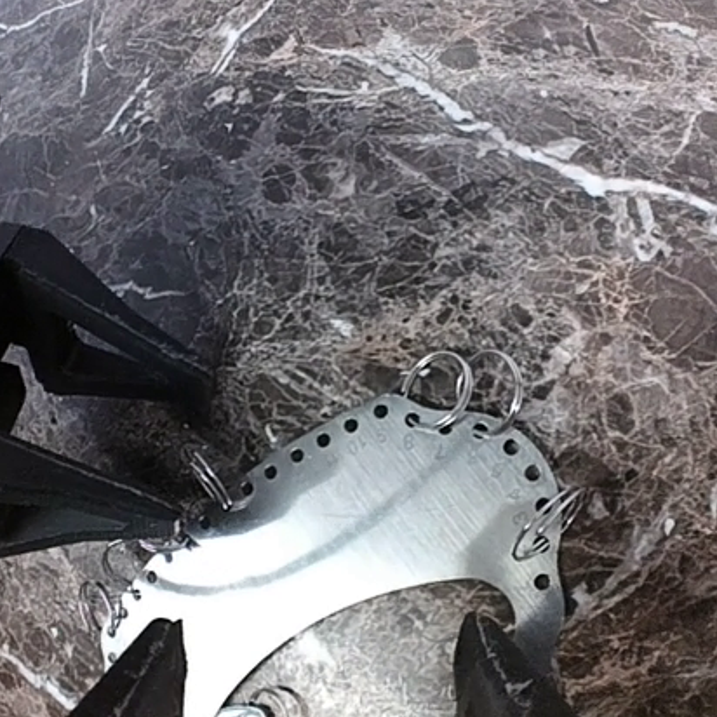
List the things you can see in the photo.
A curved metal plate with holes, several metal rings and black gripper fingers are seen over a brown marbled surface.
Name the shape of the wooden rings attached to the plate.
The rings are metal, not wooden; they're round.
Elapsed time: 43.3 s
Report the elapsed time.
The elapsed time is 43.3 seconds.
Is the plate seen at 369,510 inside 17cm of the manipulator's finger tips? Return a boolean.
true
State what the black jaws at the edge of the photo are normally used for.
Gripping and holding objects
